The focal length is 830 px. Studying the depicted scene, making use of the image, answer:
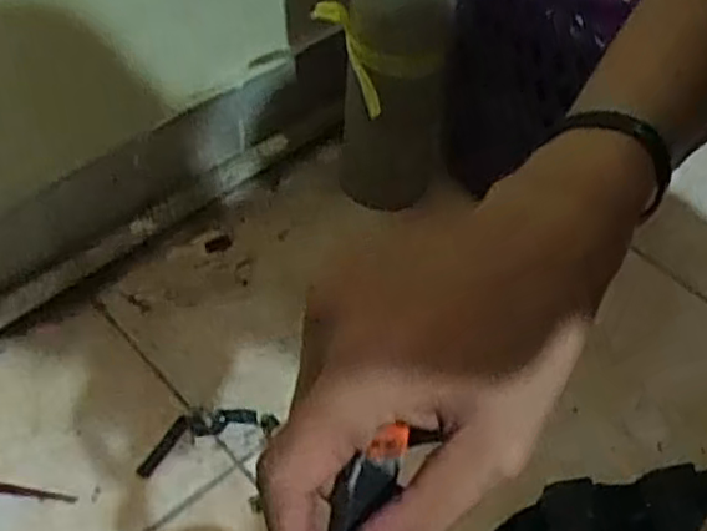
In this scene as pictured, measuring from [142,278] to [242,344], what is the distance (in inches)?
4.20

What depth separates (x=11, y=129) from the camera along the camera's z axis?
25.18 inches

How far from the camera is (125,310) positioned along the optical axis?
682 mm

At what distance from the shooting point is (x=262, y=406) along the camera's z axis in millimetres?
631

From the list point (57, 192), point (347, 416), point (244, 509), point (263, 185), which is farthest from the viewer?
point (263, 185)

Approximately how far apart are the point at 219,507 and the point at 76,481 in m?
0.10

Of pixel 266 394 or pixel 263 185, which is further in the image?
pixel 263 185

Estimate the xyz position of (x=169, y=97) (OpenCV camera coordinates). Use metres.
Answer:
(-0.152, -0.139, 0.692)

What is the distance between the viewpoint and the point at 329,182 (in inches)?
32.17

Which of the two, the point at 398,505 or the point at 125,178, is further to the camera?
the point at 125,178

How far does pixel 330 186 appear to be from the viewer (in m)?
0.82

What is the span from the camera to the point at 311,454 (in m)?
0.25

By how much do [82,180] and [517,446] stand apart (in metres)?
0.51

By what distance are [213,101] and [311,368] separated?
492mm

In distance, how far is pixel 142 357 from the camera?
66.2cm

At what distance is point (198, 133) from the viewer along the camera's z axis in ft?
2.38

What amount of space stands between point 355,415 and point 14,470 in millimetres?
425

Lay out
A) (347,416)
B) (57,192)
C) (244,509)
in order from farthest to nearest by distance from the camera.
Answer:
(57,192) > (244,509) > (347,416)

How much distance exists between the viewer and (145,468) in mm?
599

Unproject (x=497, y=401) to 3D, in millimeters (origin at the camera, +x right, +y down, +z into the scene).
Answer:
(46, 43, 263)

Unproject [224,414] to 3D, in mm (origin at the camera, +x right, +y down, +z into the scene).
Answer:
(-96, 111, 623)

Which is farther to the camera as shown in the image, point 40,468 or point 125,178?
point 125,178

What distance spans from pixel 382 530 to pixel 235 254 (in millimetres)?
489
